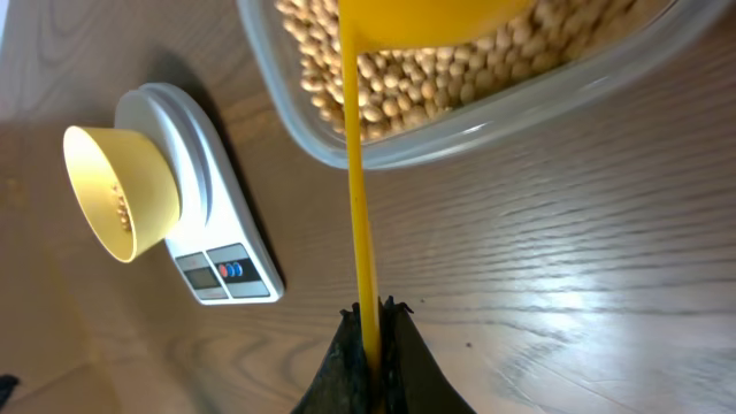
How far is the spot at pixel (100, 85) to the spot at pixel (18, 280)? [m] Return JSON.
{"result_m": 0.710}
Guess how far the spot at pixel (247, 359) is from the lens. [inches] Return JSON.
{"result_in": 16.7}
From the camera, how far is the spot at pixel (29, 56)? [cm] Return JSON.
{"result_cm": 54.0}
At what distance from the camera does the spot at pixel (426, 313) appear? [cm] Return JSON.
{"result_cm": 25.0}
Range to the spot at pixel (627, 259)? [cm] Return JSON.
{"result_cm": 17.0}
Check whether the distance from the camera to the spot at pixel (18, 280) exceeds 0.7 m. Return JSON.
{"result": true}
